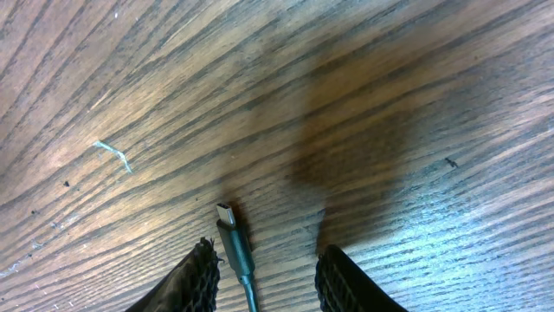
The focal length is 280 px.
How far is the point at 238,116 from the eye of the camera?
9.1 cm

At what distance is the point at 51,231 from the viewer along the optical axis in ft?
0.44

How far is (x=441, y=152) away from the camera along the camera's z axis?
0.08 meters

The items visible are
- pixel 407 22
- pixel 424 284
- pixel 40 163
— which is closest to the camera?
pixel 407 22

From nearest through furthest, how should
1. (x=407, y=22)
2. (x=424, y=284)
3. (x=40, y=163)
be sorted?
1. (x=407, y=22)
2. (x=424, y=284)
3. (x=40, y=163)

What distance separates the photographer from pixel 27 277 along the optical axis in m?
0.15

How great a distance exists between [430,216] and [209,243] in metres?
0.08

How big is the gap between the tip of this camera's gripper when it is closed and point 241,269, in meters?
0.02

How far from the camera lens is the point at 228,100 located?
90 mm

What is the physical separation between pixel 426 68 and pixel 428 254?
6.1 centimetres

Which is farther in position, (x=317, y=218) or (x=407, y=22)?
(x=317, y=218)

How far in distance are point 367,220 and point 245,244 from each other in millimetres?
45

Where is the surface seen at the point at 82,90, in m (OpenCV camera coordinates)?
(-0.070, -0.023, 0.101)

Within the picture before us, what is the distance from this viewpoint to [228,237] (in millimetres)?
103

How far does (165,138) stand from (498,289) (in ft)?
0.41

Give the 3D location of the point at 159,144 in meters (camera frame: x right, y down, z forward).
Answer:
(-0.042, -0.004, 0.102)

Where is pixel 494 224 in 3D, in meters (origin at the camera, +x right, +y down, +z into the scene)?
(0.068, 0.022, 0.085)

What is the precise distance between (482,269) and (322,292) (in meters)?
0.05

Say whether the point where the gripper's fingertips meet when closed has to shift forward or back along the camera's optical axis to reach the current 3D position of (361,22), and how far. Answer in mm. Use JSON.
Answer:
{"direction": "back", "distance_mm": 21}

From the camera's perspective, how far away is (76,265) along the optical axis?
139 millimetres

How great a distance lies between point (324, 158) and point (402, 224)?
0.112ft

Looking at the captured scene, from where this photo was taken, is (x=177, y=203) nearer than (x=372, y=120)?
No

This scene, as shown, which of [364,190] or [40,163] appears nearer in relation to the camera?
[364,190]

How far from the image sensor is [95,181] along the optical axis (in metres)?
0.12

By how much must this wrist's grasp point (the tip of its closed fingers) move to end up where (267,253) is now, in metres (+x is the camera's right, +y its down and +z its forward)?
(-0.003, 0.004, 0.014)

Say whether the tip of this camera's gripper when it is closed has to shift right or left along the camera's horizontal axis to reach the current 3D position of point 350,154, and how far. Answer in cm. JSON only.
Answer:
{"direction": "right", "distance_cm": 2.4}

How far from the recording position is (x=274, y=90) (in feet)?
0.28
